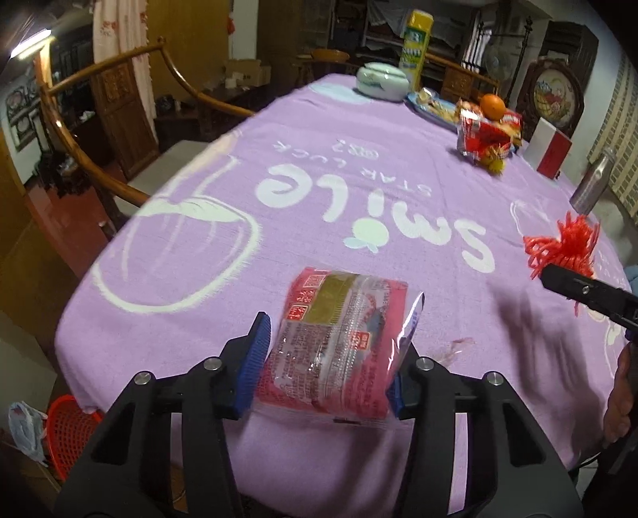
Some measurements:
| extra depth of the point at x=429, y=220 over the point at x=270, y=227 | 0.030 m |
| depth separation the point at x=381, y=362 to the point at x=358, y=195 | 0.152 m |
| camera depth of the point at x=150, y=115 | 1.169 m |
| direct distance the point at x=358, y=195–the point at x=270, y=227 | 0.093 m |
